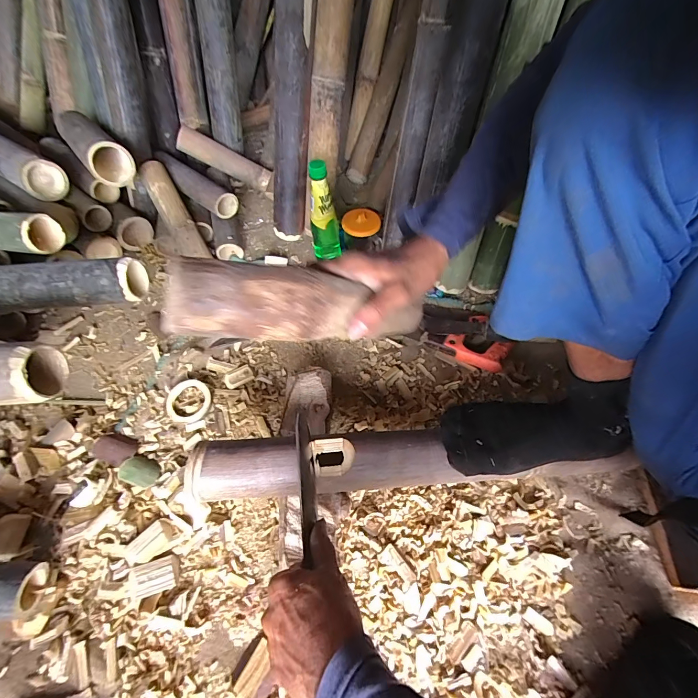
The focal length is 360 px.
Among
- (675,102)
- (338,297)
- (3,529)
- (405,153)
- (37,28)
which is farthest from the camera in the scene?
(37,28)

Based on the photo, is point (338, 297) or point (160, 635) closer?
point (338, 297)

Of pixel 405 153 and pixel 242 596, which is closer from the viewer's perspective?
pixel 242 596

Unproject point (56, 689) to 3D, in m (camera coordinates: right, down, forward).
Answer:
(-0.324, 0.378, 0.394)

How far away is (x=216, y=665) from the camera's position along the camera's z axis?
16.25 inches

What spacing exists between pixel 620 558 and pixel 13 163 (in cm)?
115.2

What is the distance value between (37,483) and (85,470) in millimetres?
69

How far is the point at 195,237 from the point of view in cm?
72.5

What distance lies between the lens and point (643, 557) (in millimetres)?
470

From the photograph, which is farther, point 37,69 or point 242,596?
point 37,69

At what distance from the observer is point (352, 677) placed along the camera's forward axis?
25.4 centimetres

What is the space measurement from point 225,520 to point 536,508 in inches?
17.21

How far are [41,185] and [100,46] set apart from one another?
0.927 feet

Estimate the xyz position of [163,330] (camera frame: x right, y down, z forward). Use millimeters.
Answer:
(-361, -36, 690)

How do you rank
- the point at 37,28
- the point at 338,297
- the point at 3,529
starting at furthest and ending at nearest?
the point at 37,28 > the point at 3,529 > the point at 338,297

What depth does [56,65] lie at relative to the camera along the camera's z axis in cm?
92.7

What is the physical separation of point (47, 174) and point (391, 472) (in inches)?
31.40

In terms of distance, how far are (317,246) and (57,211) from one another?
0.493m

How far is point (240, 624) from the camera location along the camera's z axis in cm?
43.7

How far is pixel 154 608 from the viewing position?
1.430 feet

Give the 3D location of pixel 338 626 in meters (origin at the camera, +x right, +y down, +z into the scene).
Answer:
(-0.009, 0.227, 0.291)

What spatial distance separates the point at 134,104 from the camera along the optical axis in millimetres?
708

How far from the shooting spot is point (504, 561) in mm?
470
